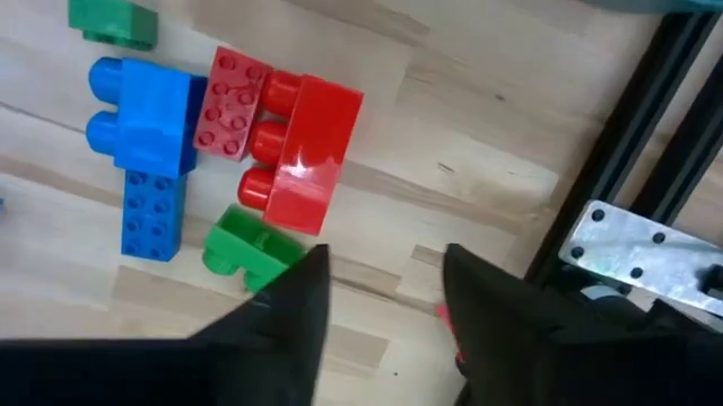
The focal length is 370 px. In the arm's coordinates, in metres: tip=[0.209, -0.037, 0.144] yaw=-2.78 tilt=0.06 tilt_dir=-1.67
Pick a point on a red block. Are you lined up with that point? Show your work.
Red block: at (229, 111)
Going straight down, the gripper lands at: (369, 158)
Error right in the picture: about -0.088 m
Error up in the picture: about 0.034 m
Picture right, in the arm's axes = (cos(yaw), sin(yaw)) = (cos(-2.78), sin(-2.78)) = (-0.935, -0.354)
Picture up, in the arm's axes = (-sin(yaw), cos(yaw)) = (0.354, -0.935)
Move = error right * picture right + error up * picture up = -0.088 * (-0.935, -0.354) + 0.034 * (0.354, -0.935) = (0.094, -0.001) m
Target = tip + move = (0.209, -0.037) + (0.094, -0.001) = (0.303, -0.038) m
Length of the move = sqrt(0.094^2 + (-0.001)^2) = 0.094 m
Lined up (within 0.02 m)? 0.094 >= 0.02, so no
